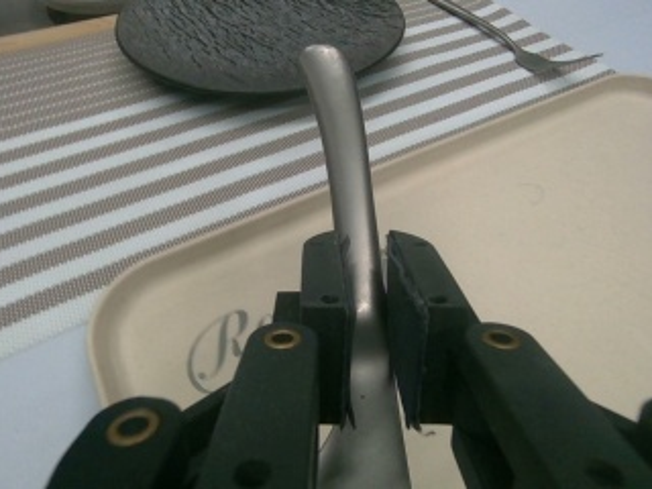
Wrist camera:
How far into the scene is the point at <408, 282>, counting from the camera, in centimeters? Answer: 8.5
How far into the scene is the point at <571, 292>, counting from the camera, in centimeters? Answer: 19.9
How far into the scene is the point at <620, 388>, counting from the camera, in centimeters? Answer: 17.1
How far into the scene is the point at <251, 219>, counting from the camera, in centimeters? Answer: 20.5
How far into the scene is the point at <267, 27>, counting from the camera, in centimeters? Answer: 33.6
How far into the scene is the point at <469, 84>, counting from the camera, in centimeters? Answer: 31.1
